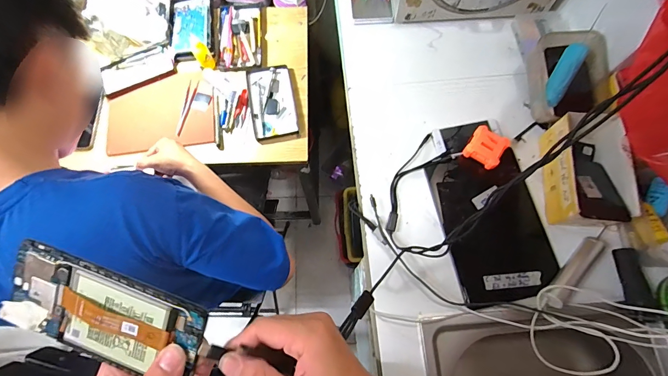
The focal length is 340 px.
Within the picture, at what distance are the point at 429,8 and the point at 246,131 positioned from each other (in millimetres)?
479

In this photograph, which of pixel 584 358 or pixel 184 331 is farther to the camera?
pixel 584 358

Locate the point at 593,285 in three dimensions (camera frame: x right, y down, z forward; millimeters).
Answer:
(446, 166, 583)

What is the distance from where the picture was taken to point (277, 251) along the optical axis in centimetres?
57.8

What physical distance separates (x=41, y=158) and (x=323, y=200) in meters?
0.988

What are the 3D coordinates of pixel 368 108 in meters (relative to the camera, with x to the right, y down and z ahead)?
(0.072, -0.165, 0.706)

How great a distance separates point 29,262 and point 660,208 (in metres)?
0.836

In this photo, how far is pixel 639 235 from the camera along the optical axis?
0.568 meters

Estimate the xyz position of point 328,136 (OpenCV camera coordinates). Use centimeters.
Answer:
(-2.3, -20.4, 134.5)

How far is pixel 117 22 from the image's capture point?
0.815 m

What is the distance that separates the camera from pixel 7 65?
409mm

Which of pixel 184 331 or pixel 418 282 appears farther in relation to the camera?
pixel 418 282

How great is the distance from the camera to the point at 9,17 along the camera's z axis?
15.19 inches

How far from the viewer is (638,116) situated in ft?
1.783

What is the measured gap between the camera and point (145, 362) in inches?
10.02

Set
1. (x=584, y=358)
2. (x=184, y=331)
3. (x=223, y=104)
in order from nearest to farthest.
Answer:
(x=184, y=331) → (x=584, y=358) → (x=223, y=104)

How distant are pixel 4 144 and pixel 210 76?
459 millimetres

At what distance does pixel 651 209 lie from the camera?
1.812 feet

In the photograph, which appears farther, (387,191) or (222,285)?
(222,285)

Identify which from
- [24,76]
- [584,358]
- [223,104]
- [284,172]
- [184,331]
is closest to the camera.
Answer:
[184,331]

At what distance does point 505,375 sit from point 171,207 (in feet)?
2.352

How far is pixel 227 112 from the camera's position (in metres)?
0.805

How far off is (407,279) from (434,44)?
1.662 feet
